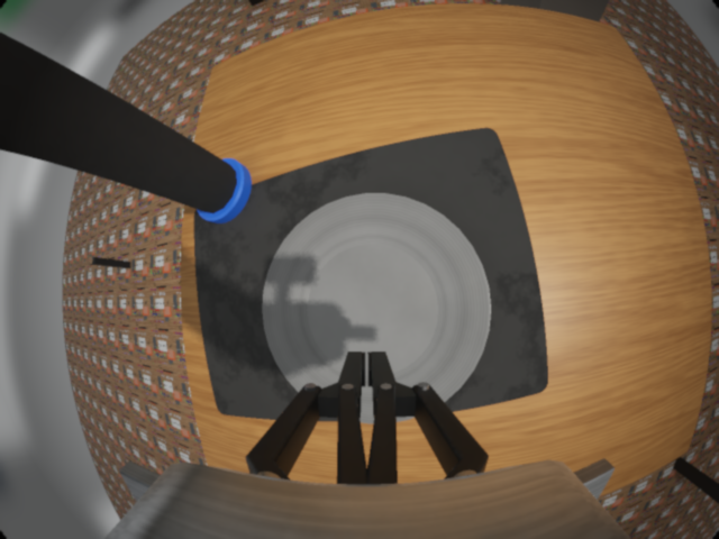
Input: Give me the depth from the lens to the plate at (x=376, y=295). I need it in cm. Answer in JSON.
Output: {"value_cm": 27.9}
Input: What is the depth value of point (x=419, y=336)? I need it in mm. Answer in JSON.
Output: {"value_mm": 265}
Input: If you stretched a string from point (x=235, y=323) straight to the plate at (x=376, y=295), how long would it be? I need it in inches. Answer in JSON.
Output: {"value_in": 7.3}
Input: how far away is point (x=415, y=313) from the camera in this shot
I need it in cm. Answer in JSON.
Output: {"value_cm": 26.8}
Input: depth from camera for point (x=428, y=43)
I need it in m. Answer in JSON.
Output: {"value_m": 0.293}
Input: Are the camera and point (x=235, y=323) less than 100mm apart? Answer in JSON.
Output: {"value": false}
